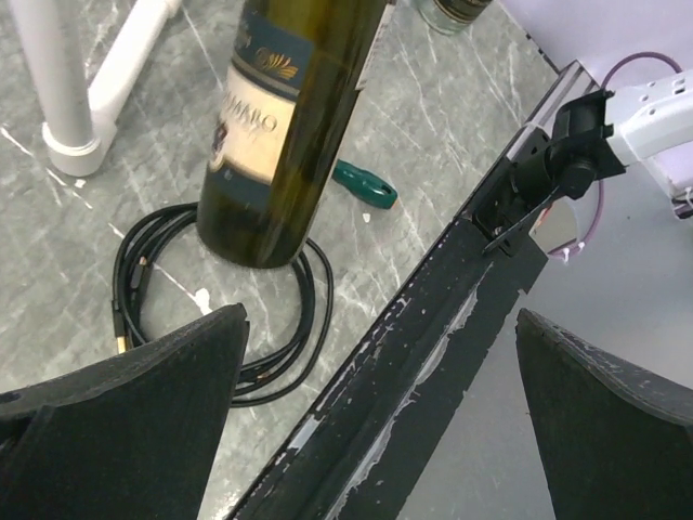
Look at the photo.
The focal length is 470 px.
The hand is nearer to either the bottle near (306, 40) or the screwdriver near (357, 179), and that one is the bottle.
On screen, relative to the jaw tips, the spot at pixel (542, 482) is lower.
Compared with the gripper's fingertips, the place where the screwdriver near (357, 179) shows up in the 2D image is higher.
